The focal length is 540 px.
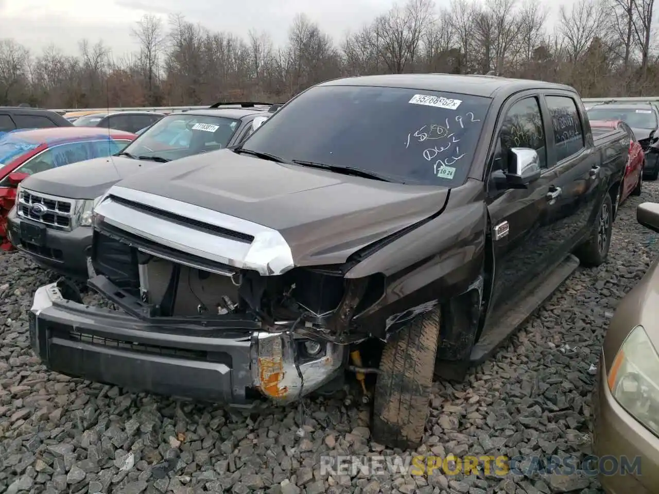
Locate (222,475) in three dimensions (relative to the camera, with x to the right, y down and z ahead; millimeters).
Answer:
(-504, 1078, 2531)

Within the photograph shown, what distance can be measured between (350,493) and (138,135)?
5304mm

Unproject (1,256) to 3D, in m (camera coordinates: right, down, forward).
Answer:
(-3.49, 0.10, 5.71)

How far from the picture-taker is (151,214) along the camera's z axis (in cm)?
249

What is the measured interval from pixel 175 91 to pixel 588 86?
1068 inches

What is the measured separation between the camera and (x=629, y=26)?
39188 mm

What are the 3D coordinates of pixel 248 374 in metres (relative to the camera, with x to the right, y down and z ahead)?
(-0.34, 0.54, 2.26)

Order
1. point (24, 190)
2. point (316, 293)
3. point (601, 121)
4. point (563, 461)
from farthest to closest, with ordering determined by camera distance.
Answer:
point (601, 121) > point (24, 190) > point (563, 461) > point (316, 293)

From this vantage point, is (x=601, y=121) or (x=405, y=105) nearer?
(x=405, y=105)

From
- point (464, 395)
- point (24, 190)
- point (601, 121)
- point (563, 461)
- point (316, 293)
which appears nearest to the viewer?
point (316, 293)

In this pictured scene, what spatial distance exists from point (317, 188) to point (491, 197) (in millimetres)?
996

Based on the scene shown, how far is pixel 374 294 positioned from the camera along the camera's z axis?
2.30m

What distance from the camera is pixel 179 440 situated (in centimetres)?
275

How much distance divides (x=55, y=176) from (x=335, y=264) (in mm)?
3475

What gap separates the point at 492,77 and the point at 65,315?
3.31m

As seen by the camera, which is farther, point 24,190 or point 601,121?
point 601,121

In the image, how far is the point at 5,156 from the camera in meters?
6.47

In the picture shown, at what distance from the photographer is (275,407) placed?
2.65m

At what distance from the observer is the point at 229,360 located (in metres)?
2.27

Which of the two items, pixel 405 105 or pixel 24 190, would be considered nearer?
pixel 405 105

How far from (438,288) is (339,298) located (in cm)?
51

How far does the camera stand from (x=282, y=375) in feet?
7.55

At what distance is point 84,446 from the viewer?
106 inches
